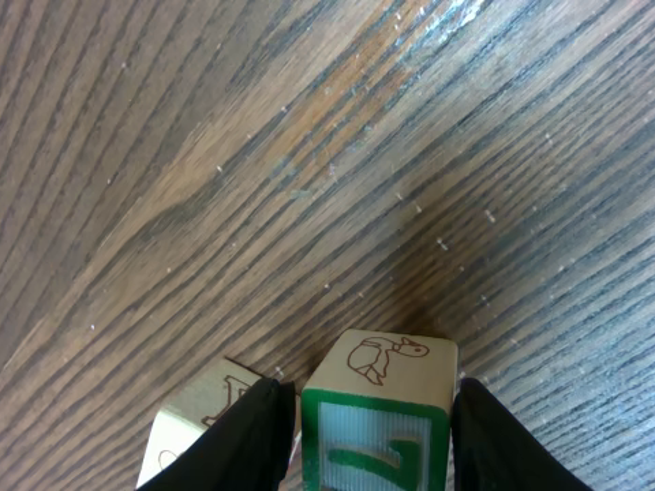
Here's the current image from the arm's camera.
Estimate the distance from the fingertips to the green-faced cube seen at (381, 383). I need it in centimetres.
1.0 centimetres.

